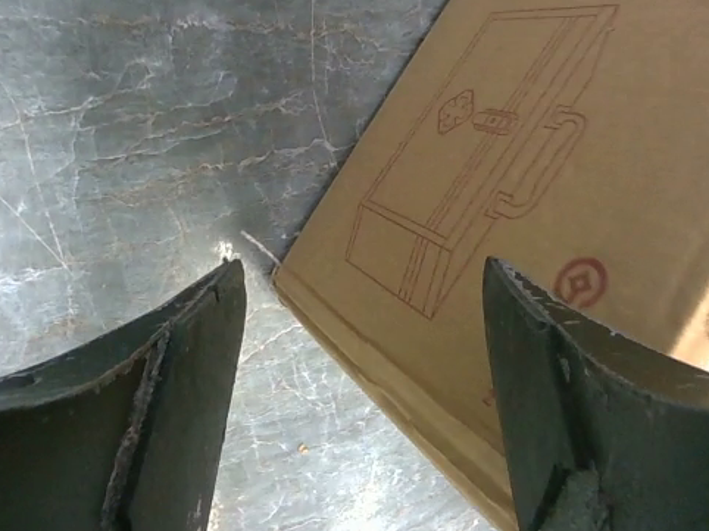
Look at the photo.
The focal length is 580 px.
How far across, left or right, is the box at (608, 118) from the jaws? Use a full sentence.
The left/right gap between the gripper fingers and the box at (608, 118) measures 7.3 cm right.
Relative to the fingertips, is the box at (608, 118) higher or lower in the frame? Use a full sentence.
In the frame, the box at (608, 118) appears higher than the fingertips.
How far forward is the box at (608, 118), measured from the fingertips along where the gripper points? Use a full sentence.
Depth-wise, along the approach, the box at (608, 118) lies in front of the fingers by 4.6 cm.
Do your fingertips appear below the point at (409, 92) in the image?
Yes.
